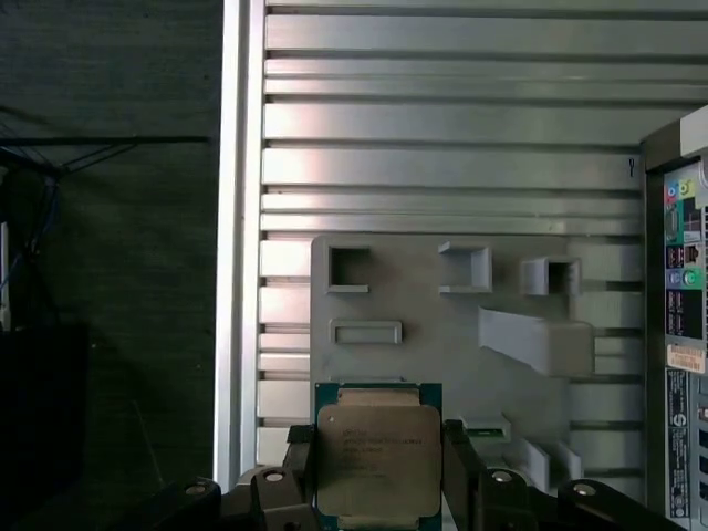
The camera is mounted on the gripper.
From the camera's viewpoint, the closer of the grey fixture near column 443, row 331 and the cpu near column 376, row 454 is the cpu.
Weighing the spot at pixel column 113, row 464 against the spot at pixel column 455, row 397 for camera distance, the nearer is the spot at pixel column 455, row 397.
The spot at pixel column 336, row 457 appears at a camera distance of 15.1 cm.
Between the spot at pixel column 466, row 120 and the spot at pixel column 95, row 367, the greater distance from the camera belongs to the spot at pixel column 95, row 367.
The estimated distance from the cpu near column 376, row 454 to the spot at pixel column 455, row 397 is 23.3 cm.
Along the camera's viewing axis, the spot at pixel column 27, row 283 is 122.2 cm out.
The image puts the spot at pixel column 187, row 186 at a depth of 125.0 cm.
